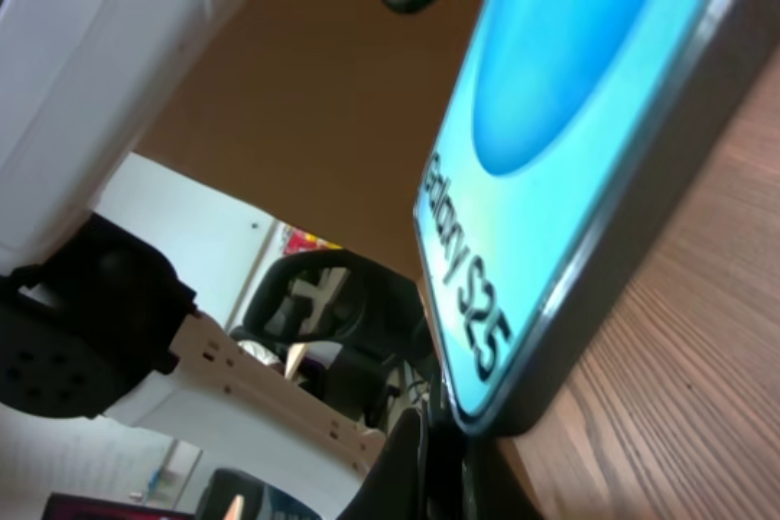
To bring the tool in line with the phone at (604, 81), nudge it right.
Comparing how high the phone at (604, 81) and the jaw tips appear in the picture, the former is higher.
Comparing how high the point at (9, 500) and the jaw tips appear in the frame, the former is lower.
